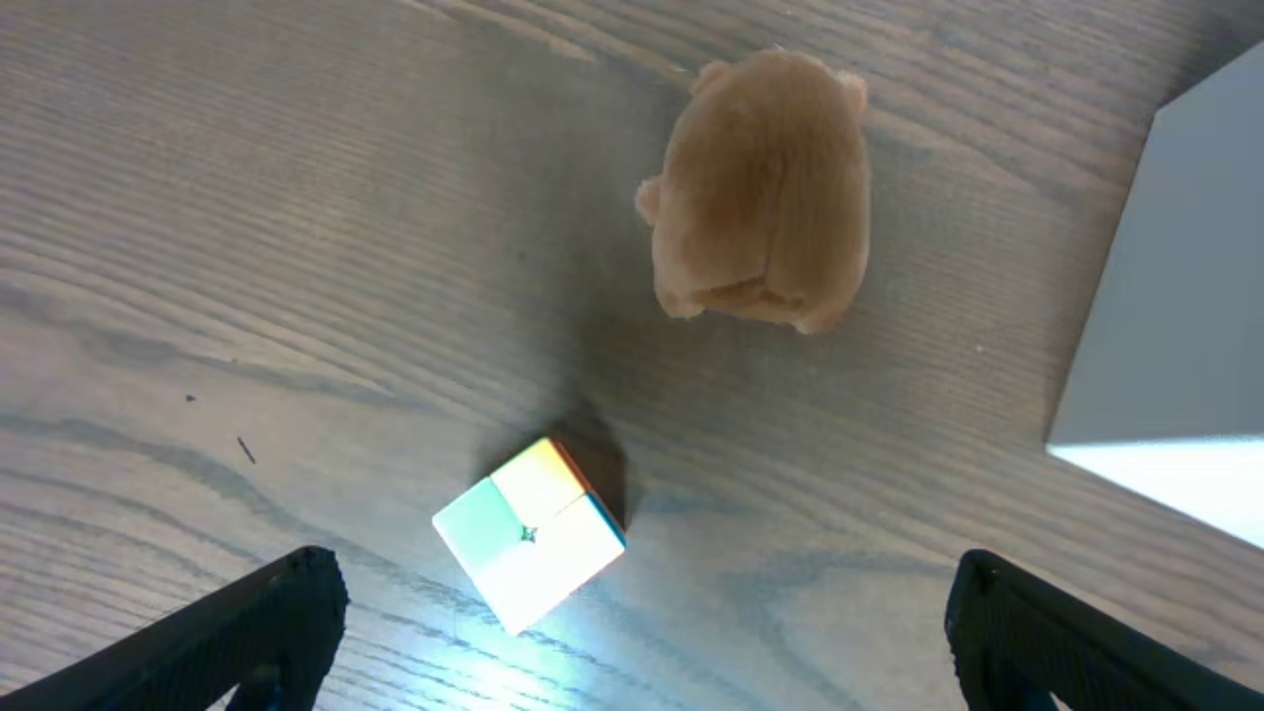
Operator: Cropping in from just one edge, from which edge, bottom or top, would the plush survive longer than the small multicoloured cube at (528,530)? Answer in JSON.
Robot: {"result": "bottom"}
Operator: If you're looking at the plush in the image and want to look at the small multicoloured cube at (528,530) next, which way do you shift your gaze, left or right? Answer in JSON.
Robot: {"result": "left"}
Operator: Would the plush have a bigger row number than the small multicoloured cube at (528,530) in an image array where row 0 is the top? Answer in JSON.
Robot: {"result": "no"}
Operator: Horizontally in the camera view, the space between the small multicoloured cube at (528,530) and the plush lies on which side of the plush, left or right? Answer in JSON.
Robot: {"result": "left"}
